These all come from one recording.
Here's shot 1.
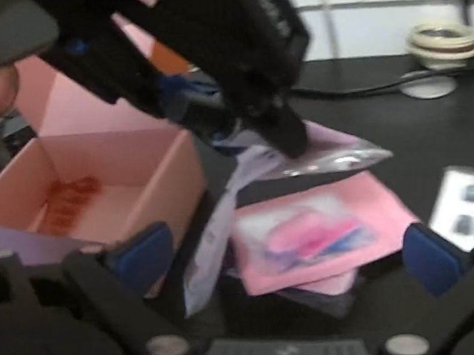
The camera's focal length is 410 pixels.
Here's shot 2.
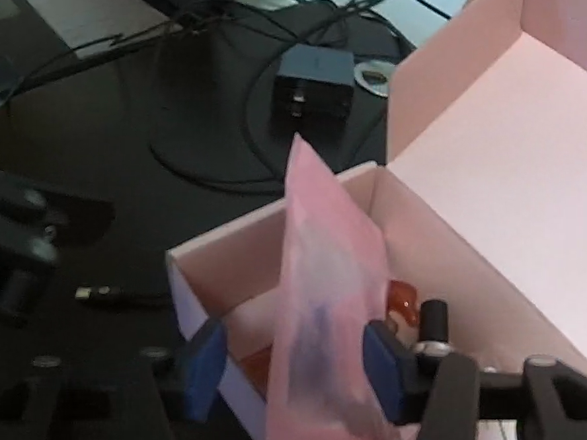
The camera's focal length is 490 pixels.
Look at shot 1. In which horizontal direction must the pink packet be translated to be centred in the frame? left
